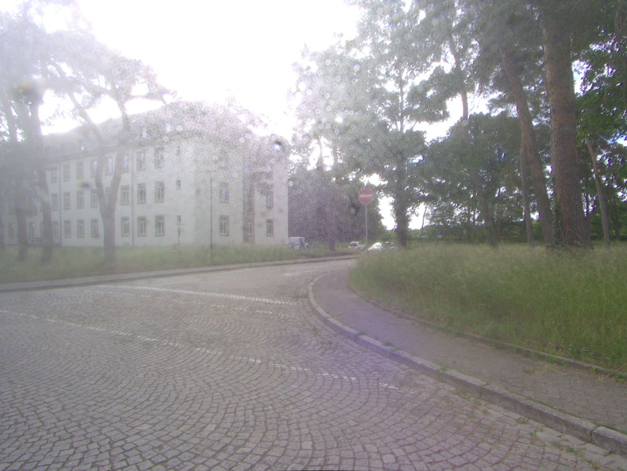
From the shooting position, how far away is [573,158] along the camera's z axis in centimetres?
933

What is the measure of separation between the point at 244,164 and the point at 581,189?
39.7m

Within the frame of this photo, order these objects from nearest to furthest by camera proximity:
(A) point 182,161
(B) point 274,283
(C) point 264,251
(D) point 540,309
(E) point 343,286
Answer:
(D) point 540,309, (E) point 343,286, (B) point 274,283, (C) point 264,251, (A) point 182,161

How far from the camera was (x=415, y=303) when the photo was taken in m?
7.63

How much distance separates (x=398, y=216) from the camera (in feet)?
63.0

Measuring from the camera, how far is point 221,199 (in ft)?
139

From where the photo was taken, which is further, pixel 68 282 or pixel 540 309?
pixel 68 282

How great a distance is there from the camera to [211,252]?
2385cm

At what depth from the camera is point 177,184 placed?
133 feet

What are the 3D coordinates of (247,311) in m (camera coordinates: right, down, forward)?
(-1.51, 1.68, 8.80)

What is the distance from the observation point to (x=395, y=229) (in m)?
19.3

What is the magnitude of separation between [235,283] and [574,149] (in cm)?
1120

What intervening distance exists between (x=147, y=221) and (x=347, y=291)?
3717 centimetres

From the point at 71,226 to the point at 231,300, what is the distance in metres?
50.2

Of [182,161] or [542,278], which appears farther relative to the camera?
[182,161]

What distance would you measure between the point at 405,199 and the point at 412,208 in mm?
578

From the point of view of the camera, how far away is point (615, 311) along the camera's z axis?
5.06 m

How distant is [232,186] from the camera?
43.8 meters

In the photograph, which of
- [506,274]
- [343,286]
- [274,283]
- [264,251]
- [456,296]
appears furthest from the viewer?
[264,251]

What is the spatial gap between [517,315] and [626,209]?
9455 centimetres

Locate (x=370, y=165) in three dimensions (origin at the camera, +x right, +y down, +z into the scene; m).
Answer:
(2.69, -3.13, 17.99)

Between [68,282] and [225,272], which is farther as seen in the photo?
[225,272]

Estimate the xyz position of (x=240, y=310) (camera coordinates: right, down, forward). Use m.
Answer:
(-1.73, 1.69, 9.08)
